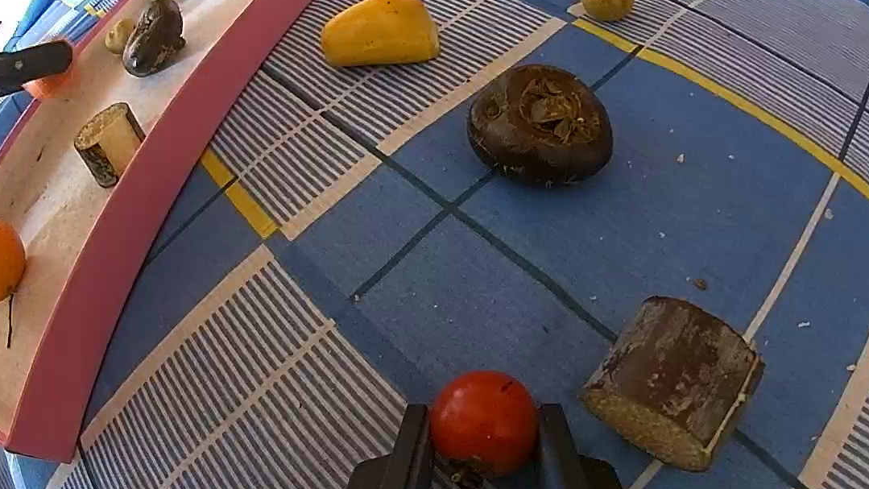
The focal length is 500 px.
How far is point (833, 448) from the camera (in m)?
0.108
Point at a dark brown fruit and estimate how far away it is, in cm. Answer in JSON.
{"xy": [535, 126], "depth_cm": 14.1}
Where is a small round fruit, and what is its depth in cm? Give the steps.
Location: (486, 413)
Edge pixels: (459, 376), (508, 474)
Apparent size = √((508 − 459)² + (474 − 376)²) = 110 px
Physical size ≈ 2.6 cm
Depth = focal length × physical size / apparent size = 500 × 2.6 / 110 = 11.8 cm
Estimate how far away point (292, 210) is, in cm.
16.2
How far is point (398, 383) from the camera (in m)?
0.132
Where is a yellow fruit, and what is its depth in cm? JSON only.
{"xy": [392, 27], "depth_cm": 17.2}
